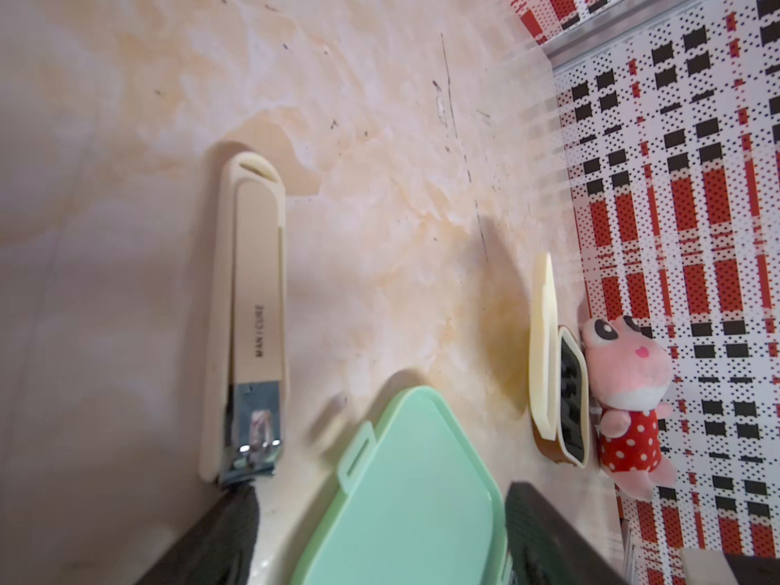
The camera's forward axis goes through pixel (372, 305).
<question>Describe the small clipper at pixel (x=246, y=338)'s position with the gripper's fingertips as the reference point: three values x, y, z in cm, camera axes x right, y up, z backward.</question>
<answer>(-3.6, 4.2, 0.0)</answer>
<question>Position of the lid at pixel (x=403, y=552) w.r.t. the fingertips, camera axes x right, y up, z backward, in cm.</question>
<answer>(1.1, -4.5, -4.8)</answer>
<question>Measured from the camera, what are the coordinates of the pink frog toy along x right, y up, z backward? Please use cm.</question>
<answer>(29.4, -7.2, -40.4)</answer>
